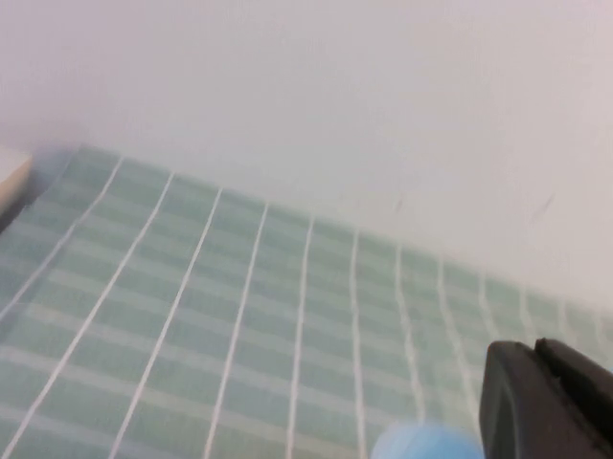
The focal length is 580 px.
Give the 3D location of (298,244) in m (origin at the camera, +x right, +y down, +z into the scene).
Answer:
(-0.010, 0.009, 0.567)

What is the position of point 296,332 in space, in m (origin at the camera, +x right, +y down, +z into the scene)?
(-0.009, 0.074, 0.443)

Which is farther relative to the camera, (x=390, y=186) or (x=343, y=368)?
(x=390, y=186)

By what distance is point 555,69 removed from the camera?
1.703ft

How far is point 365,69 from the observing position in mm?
521

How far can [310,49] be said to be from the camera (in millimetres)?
511

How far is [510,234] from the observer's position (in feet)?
1.996

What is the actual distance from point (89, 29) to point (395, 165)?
0.305 meters

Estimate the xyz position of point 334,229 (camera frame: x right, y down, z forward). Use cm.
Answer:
(2.8, -0.7, 61.9)

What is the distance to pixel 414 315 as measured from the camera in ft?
1.714

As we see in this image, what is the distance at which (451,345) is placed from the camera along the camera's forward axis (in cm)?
49.6

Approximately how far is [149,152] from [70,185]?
87mm

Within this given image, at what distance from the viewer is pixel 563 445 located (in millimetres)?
78

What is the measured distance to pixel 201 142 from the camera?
56.3 cm

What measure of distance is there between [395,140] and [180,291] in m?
0.252

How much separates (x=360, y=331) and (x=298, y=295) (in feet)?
0.195

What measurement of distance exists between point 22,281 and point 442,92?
14.89 inches

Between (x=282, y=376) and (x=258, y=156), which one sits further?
(x=258, y=156)

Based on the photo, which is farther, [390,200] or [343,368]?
[390,200]

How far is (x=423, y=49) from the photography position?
0.511m

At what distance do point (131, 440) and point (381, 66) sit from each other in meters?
0.367
